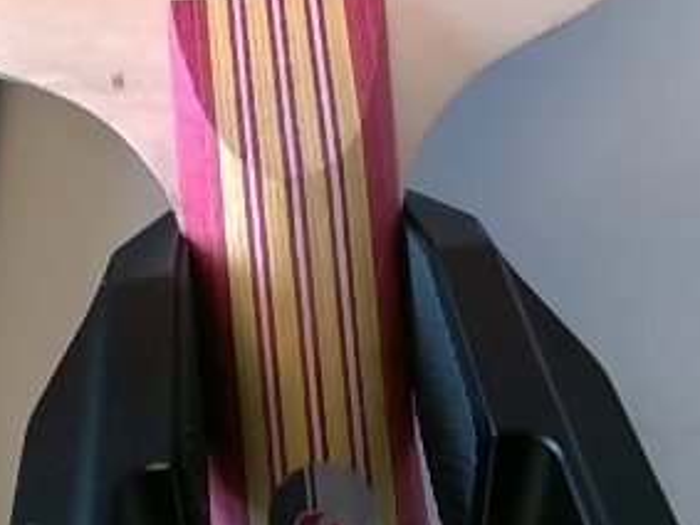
- camera-to-spot at pixel <436, 243> distance: 4.5 in
- camera-to-spot at pixel <164, 13> distance: 4.6 in
- camera-to-spot at pixel <676, 216> distance: 7.6 in
- camera-to-spot at pixel <248, 226> distance: 4.6 in
- camera-to-spot at pixel <176, 18> distance: 4.5 in
- camera-to-spot at pixel <614, 92> distance: 7.7 in
